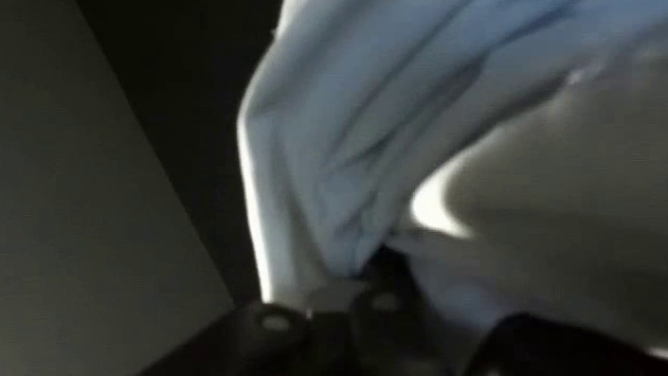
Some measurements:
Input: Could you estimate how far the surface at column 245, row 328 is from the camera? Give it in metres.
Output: 0.1
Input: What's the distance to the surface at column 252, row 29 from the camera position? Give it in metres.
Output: 2.2
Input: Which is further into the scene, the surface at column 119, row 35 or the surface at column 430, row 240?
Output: surface at column 119, row 35
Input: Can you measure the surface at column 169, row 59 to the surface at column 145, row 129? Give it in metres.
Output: 0.2
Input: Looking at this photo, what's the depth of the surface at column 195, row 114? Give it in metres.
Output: 2.2
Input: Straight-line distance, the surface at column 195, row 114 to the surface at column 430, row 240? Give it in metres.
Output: 2.1
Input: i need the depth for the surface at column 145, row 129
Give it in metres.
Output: 2.2
